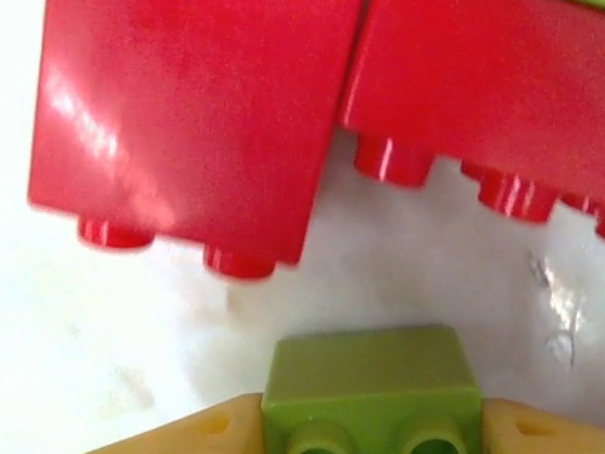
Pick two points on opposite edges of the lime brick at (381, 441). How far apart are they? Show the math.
Real size ≈ 3.1 cm
Opposite edges: (266, 441), (479, 441)
Apparent size = 479 - 266 = 213 px
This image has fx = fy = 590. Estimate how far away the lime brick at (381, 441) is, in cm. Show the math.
Depth = focal length · real size / apparent size = 590 · 3.1 / 213 = 8.6 cm
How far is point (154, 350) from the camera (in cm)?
10.5
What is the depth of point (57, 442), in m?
0.11
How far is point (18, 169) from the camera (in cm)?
9.6
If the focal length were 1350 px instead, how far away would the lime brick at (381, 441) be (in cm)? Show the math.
Depth = focal length · real size / apparent size = 1350 · 3.1 / 213 = 19.6 cm
